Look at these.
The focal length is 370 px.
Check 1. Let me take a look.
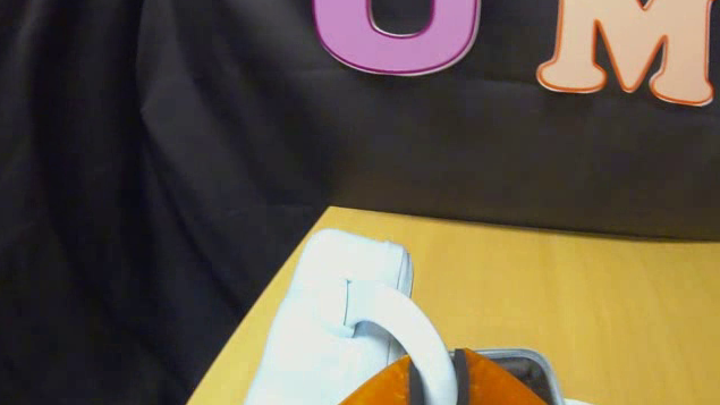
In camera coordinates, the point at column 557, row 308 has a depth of 47 centimetres.
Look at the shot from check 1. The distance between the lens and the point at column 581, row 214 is 60 centimetres.
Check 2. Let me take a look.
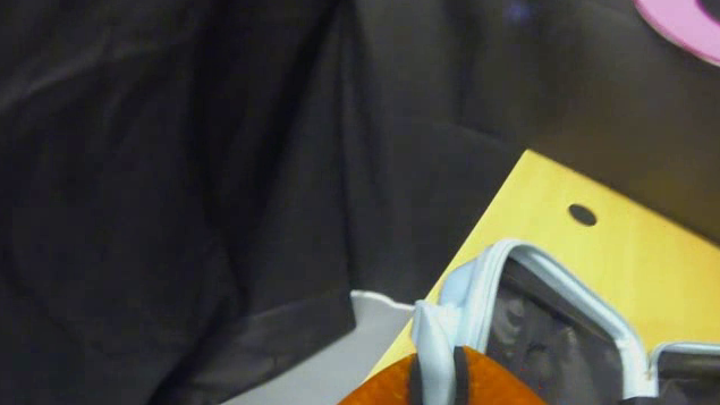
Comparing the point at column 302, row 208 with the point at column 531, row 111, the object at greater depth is the point at column 302, row 208.
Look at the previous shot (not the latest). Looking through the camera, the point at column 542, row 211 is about 63 centimetres away.
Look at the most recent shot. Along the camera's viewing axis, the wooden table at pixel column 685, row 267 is 41 centimetres out.
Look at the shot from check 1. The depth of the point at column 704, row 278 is 43 centimetres.
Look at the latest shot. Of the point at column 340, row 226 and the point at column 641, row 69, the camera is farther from the point at column 340, row 226.
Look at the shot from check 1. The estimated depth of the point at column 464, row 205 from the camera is 68 centimetres.
